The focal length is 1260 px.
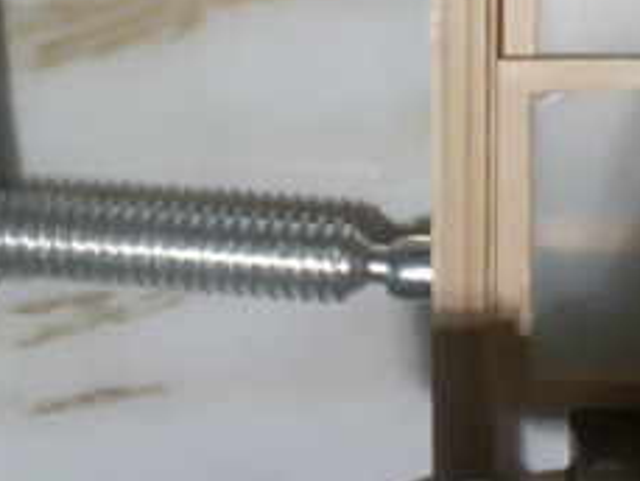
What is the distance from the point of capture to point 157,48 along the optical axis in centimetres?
23.4

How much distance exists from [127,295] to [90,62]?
0.154 feet

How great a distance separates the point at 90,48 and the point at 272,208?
45 millimetres

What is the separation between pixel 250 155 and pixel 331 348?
0.041m

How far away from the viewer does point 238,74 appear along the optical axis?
233 mm

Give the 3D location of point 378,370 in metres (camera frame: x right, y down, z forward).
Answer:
(0.011, 0.025, 0.247)

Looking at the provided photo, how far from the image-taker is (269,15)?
8.95 inches

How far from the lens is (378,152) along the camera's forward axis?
0.764ft

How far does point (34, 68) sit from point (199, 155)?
35 mm

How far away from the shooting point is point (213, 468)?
26.3cm

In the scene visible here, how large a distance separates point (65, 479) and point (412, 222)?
3.69 inches

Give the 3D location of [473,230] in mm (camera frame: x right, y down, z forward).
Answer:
(25, -2, 205)

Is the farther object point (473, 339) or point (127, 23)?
point (127, 23)

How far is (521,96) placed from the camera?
0.200 m

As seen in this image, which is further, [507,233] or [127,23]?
[127,23]

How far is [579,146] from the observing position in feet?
0.664

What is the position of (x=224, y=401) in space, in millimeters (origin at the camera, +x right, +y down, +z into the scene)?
(-19, 32, 257)

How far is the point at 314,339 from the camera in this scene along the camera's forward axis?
24.8cm

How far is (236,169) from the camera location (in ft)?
0.786

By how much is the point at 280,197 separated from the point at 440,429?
0.181 feet
